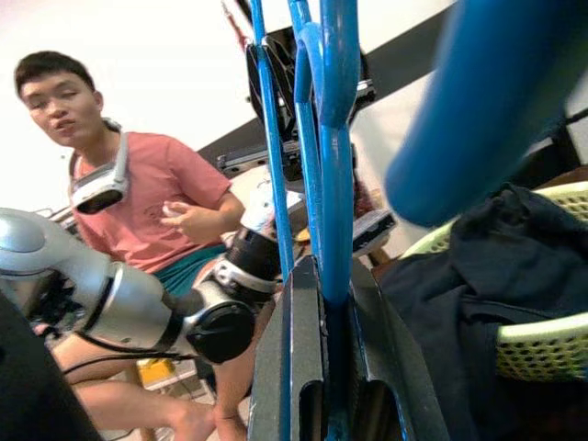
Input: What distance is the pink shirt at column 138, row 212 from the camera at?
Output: 96.6 cm.
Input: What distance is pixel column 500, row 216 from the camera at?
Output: 37.7 cm.
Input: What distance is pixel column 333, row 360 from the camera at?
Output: 7.7 cm.
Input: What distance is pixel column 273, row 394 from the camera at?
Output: 6.3 cm.
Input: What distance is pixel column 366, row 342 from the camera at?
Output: 6.8 cm.
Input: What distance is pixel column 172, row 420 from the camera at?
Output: 94.8 cm.
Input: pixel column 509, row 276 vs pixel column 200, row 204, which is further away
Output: Pixel column 200, row 204.
